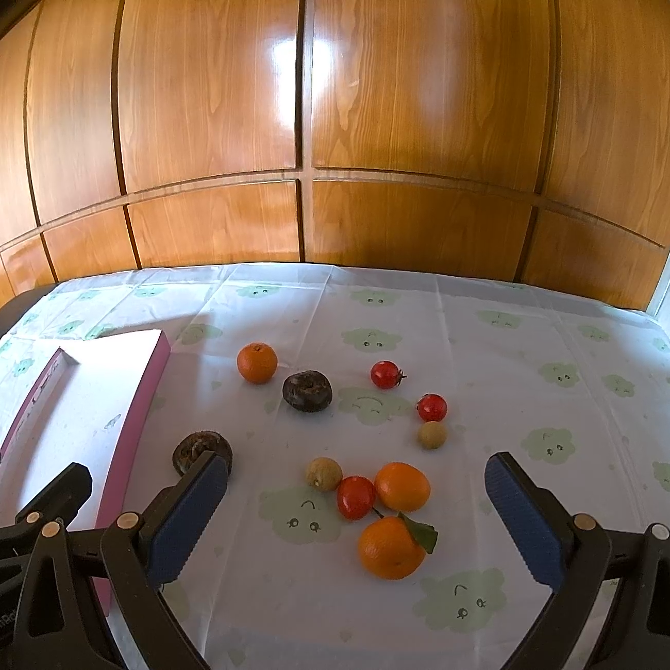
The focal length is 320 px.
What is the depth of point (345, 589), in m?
0.162
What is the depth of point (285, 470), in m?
0.231
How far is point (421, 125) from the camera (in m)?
0.364
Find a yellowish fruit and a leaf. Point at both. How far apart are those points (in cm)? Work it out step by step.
Yellowish fruit: pixel (323, 473), depth ≈ 20.9 cm
Leaf: pixel (423, 533), depth ≈ 16.1 cm
Offset in the image plane ≈ 6.5 cm
Depth offset = 20.9 - 16.1 = 4.8 cm
Total distance = √(offset in the image plane² + depth offset²) = √(6.5² + 4.8²) = 8.1 cm
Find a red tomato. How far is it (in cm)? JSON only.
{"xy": [355, 491], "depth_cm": 19.9}
